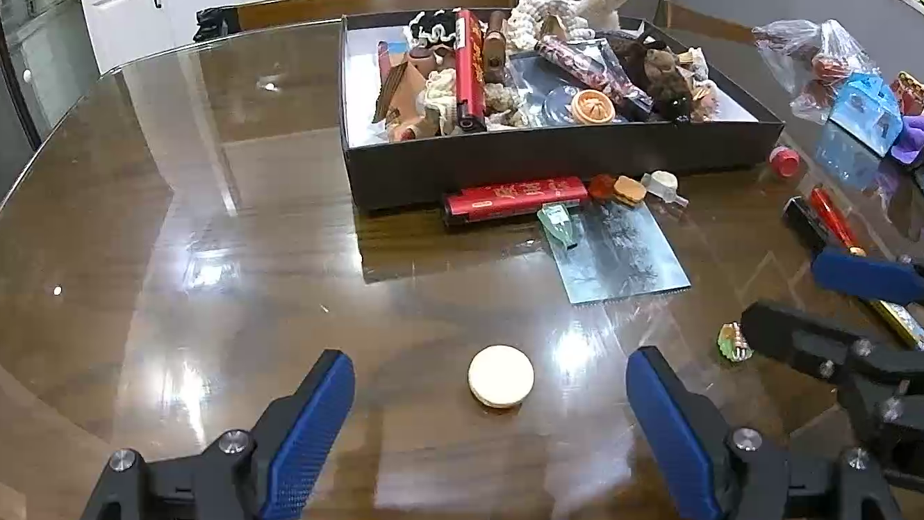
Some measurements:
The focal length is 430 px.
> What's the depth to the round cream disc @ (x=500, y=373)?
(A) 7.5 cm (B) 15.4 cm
(B) 15.4 cm
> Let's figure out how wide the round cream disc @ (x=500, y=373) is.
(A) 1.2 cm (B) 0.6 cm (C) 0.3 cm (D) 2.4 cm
(D) 2.4 cm
